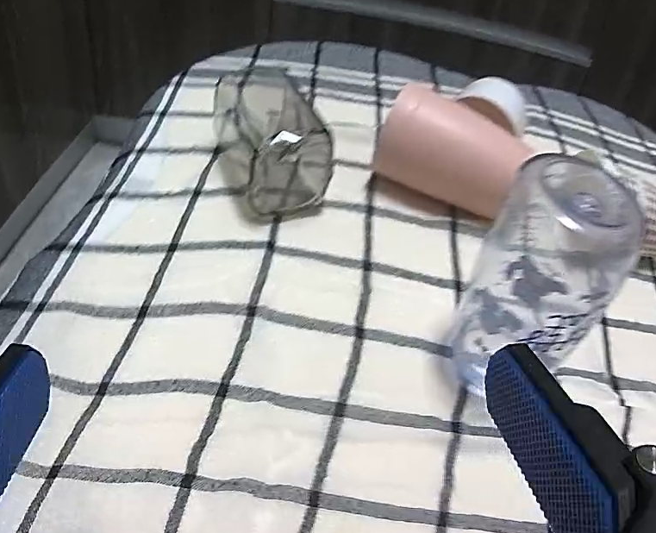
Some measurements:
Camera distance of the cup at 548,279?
8.2 in, roughly.
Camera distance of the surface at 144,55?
37.5 in, roughly.
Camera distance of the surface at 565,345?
9.1 in, roughly.
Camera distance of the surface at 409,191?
15.5 in, roughly.
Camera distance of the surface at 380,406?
10.5 in, roughly.
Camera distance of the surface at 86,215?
12.9 in, roughly.
